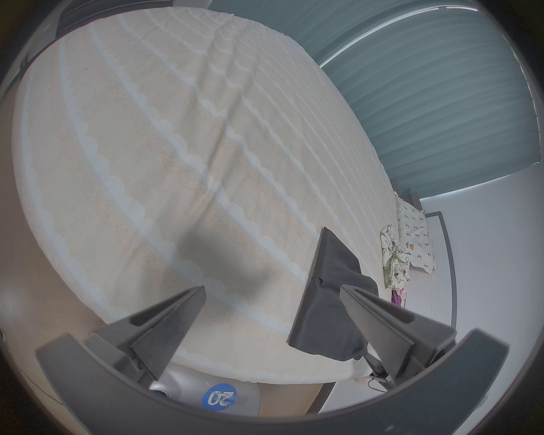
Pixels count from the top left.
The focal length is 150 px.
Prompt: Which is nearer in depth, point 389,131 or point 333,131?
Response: Point 333,131

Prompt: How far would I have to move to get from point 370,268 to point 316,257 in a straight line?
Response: 303 millimetres

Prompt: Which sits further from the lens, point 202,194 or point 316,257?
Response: Point 316,257

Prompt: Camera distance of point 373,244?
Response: 439 millimetres

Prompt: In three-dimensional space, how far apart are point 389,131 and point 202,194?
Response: 1707 millimetres

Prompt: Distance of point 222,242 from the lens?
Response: 144 millimetres

